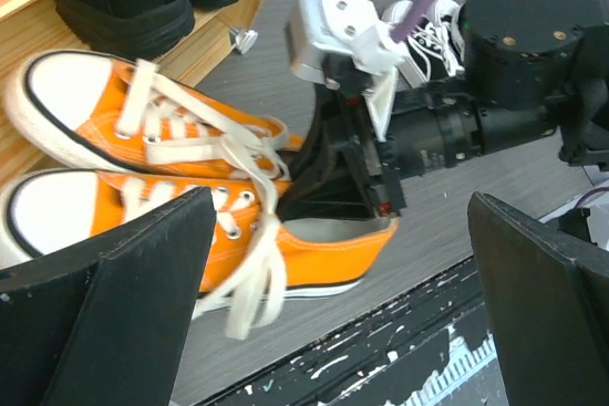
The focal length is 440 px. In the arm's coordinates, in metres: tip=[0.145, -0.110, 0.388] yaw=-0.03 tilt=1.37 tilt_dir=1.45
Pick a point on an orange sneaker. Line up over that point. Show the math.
Orange sneaker: at (101, 112)
Spot straight below the gripper: (244, 269)
Offset right in the picture ≈ -0.100 m
Offset up in the picture ≈ 0.089 m
Picture right, in the arm's axes = (cos(yaw), sin(yaw)) = (cos(-0.03), sin(-0.03)) = (1.000, -0.030)
Picture up, in the arm's axes = (-sin(yaw), cos(yaw)) = (0.030, 1.000)
Move = offset right × picture right + offset up × picture up = -0.100 × (1.000, -0.030) + 0.089 × (0.030, 1.000) = (-0.097, 0.092) m
Target = tip + move = (0.145, -0.110) + (-0.097, 0.092) = (0.048, -0.018) m
Length of the move = √((-0.097)² + 0.092²) = 0.134 m
Lined up before moving (within 0.02 m)? 0.134 ≥ 0.02, so no
